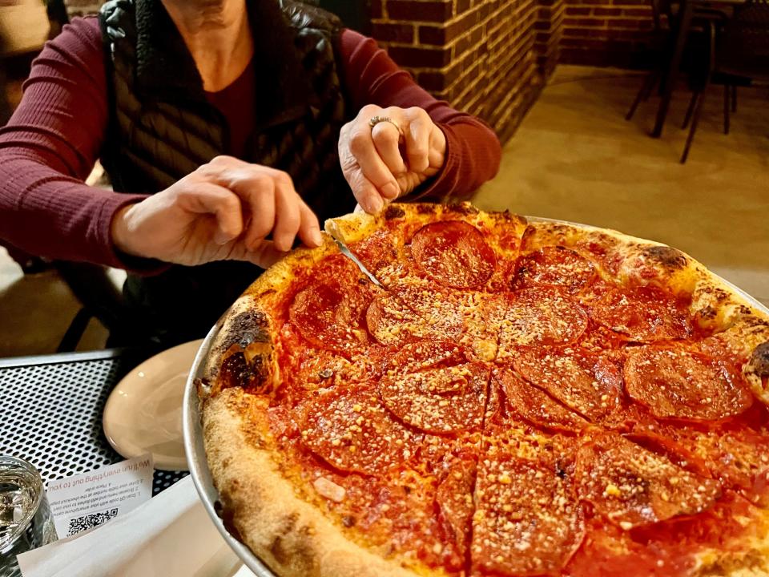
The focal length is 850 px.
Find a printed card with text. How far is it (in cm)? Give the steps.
Pixel: (99, 494)
Opposite edges: (54, 514), (151, 472)
Apparent span = sqrt((151 - 54)**2 + (514 - 472)**2) = 106 px
True span ~ 7.6 cm
Depth = focal length * true span / apparent span = 850 * 7.6 / 106 = 60.9 cm
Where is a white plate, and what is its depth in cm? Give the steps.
Pixel: (151, 408)
Opposite edges: (137, 456), (171, 349)
Apparent span = sqrt((171 - 137)**2 + (456 - 349)**2) = 112 px
True span ~ 8.9 cm
Depth = focal length * true span / apparent span = 850 * 8.9 / 112 = 67.5 cm
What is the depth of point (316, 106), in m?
0.919
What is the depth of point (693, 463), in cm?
55.5
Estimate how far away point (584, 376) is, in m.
0.621
